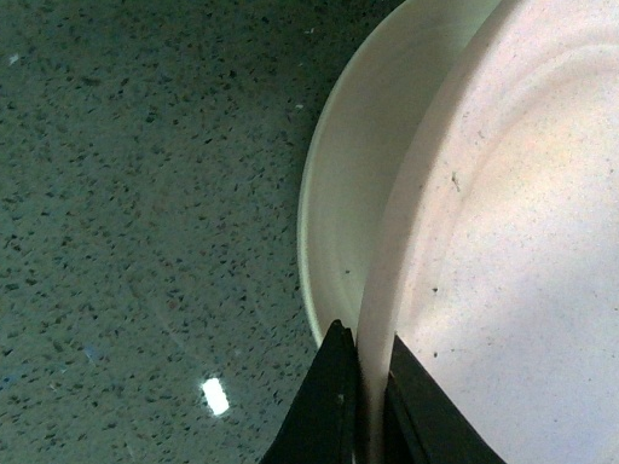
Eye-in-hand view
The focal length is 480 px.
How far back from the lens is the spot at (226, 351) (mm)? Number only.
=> 187
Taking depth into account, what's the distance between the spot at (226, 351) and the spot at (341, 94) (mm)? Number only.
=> 107
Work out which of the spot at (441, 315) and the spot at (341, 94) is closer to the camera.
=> spot at (441, 315)
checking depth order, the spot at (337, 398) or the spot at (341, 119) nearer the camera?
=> spot at (337, 398)
